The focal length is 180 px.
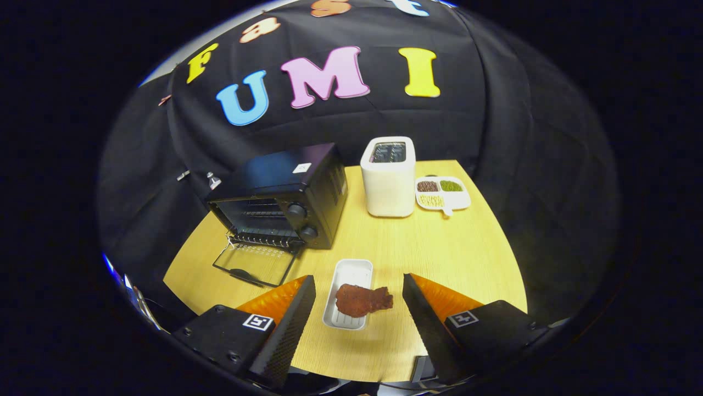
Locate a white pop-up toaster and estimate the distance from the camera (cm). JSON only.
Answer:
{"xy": [389, 176], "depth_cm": 36.5}

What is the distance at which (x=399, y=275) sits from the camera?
0.312 m

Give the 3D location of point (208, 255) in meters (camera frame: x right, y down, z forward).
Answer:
(-0.494, 0.191, 0.425)

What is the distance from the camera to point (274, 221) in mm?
488

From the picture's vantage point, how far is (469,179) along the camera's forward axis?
0.506 m

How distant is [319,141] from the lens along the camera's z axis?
0.756 meters

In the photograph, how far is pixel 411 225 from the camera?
0.415 meters

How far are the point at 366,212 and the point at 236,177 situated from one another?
1.216 ft

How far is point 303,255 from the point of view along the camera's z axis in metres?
0.396

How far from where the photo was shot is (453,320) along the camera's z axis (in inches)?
2.37

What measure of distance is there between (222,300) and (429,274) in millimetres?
491

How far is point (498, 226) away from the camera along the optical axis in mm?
332

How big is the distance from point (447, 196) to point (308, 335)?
1.602ft

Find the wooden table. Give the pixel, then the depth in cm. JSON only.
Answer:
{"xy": [450, 247], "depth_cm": 33.4}

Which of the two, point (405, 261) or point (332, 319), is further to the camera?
point (405, 261)

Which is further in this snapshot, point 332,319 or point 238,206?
point 238,206

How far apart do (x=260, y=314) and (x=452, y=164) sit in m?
0.721

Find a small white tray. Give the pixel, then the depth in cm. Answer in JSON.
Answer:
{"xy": [355, 273], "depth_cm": 31.5}

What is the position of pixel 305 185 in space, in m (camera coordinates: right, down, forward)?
(-0.087, -0.038, 0.292)

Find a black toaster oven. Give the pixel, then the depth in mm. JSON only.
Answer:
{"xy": [285, 195], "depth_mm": 297}

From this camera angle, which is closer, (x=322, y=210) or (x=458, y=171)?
(x=322, y=210)
